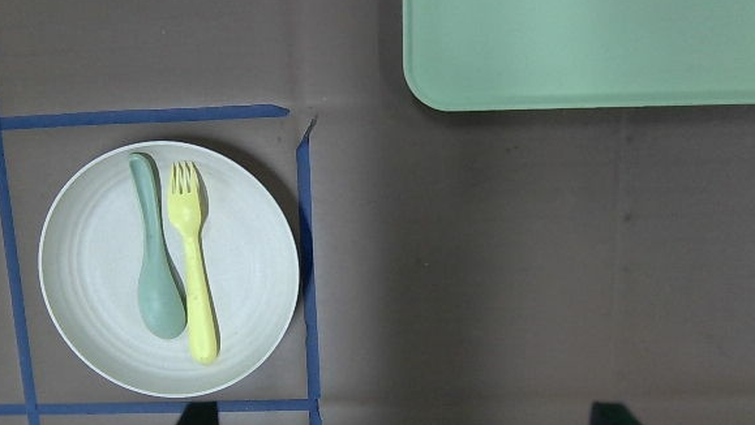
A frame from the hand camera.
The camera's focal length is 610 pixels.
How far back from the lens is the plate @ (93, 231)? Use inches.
19.0 in
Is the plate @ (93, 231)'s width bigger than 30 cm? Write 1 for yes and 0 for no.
0
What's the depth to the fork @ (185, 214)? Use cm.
46.3 cm
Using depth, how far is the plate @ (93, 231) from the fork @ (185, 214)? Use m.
0.081 m
